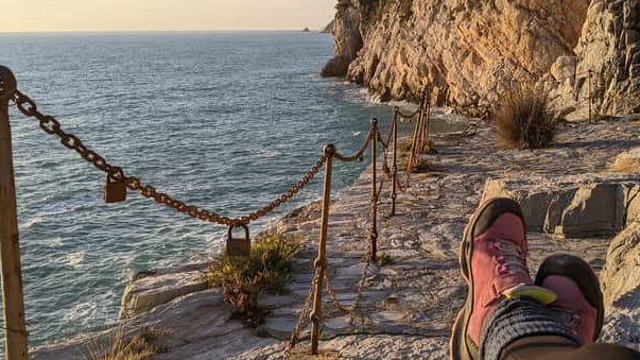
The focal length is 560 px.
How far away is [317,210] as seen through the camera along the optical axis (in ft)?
28.0

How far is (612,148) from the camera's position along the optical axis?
9.12 metres

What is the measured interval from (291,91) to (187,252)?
1185 inches

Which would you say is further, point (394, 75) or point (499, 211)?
point (394, 75)

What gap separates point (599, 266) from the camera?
464cm

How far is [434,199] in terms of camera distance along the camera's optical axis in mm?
7696

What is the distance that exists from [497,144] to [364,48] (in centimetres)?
3135

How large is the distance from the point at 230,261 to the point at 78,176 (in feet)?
44.6

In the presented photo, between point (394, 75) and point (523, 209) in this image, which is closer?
point (523, 209)

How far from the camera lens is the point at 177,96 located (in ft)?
131

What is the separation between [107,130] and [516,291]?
26076mm

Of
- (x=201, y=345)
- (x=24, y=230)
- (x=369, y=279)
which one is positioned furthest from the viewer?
(x=24, y=230)

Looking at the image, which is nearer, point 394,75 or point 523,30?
point 523,30

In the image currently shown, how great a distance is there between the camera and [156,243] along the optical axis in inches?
436

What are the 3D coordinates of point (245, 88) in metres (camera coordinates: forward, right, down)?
(43.42, -5.72, -7.11)

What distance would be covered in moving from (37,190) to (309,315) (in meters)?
13.7

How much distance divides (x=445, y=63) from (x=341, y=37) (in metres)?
19.6

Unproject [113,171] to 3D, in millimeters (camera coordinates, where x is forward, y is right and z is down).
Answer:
(3001, -1078, -48)

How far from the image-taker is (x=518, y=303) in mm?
2306

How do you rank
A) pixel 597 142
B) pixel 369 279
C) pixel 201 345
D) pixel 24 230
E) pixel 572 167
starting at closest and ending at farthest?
pixel 201 345 < pixel 369 279 < pixel 572 167 < pixel 597 142 < pixel 24 230

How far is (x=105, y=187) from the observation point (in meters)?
2.98

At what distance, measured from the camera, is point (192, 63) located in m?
79.4

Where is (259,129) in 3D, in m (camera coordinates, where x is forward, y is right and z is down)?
(24.63, -2.63, -2.25)
